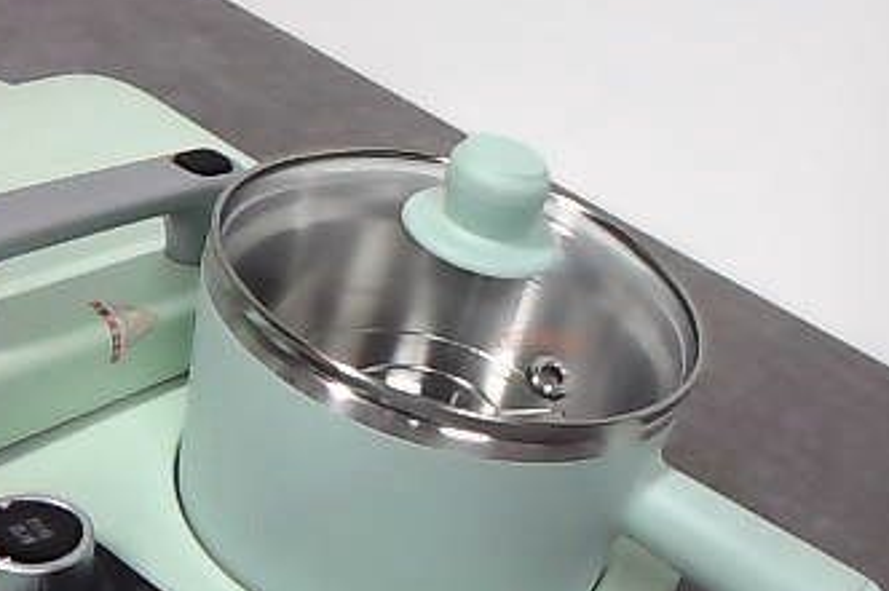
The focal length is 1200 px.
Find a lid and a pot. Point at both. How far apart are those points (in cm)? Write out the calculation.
Lid: pixel (453, 298), depth ≈ 39.3 cm
Pot: pixel (448, 362), depth ≈ 42.2 cm
Gap across the image ≈ 1.9 cm
Depth gap = 42.2 - 39.3 = 2.9 cm
Distance = √(gap across the image² + depth gap²) = √(1.9² + 2.9²) = 3.5 cm
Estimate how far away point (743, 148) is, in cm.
78.8
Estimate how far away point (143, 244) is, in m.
0.43
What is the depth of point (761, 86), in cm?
76.8
